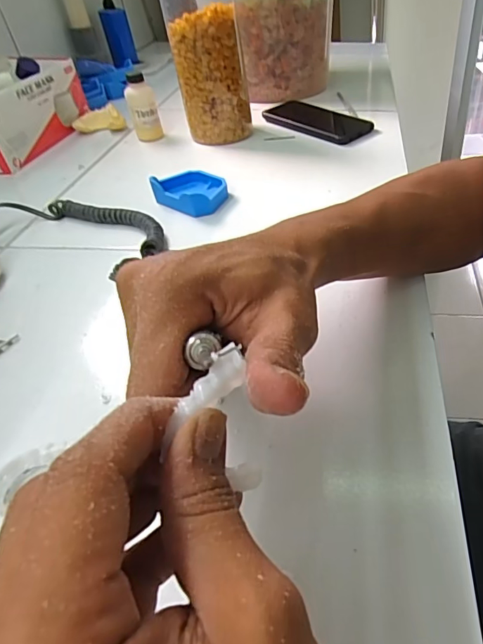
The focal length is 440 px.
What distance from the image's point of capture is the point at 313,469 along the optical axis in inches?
10.03

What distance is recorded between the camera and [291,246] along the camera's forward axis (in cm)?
23.9

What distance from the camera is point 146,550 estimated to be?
0.581ft

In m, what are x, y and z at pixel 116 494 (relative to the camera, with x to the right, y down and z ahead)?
(-0.030, 0.045, 0.132)

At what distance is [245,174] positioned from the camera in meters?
0.597

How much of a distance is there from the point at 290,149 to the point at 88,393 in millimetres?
417

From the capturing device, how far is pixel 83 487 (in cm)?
12.9

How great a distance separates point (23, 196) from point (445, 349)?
1081 millimetres

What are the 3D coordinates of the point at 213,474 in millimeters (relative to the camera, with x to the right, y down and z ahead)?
(-6, 49, 154)

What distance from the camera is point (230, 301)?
20.4 centimetres

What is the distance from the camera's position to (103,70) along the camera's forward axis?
802 millimetres

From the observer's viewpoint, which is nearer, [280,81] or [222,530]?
[222,530]

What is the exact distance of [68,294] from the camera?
0.418 metres

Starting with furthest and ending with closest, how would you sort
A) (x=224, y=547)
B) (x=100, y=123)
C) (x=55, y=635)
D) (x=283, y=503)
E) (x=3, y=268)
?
1. (x=100, y=123)
2. (x=3, y=268)
3. (x=283, y=503)
4. (x=224, y=547)
5. (x=55, y=635)

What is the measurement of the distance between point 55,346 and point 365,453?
0.243 m

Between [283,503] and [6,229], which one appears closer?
[283,503]

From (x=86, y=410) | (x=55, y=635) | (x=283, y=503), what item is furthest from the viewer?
(x=86, y=410)

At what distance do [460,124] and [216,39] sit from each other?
1046mm

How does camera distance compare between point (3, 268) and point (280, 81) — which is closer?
point (3, 268)

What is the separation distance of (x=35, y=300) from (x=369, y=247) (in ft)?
0.938

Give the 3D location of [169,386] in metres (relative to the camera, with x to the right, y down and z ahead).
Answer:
(-0.025, 0.025, 0.190)

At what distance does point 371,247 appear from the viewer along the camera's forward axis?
0.937 feet

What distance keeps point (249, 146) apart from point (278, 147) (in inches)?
1.54
